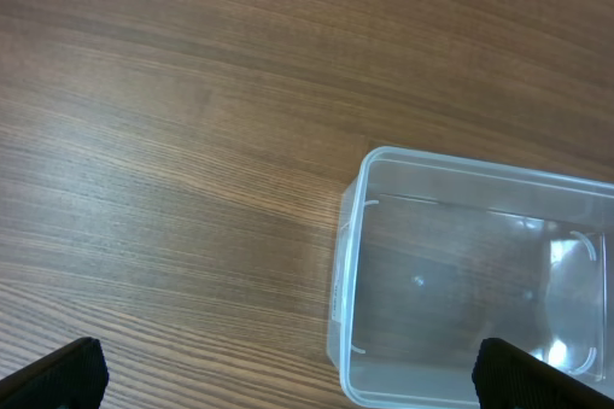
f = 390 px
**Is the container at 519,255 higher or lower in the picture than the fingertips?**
Higher.

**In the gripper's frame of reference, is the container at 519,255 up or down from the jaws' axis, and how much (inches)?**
Down: 5.4 in.

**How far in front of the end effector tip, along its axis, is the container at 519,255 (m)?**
0.271 m.

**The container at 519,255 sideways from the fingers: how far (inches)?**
Right: 9.1 in.

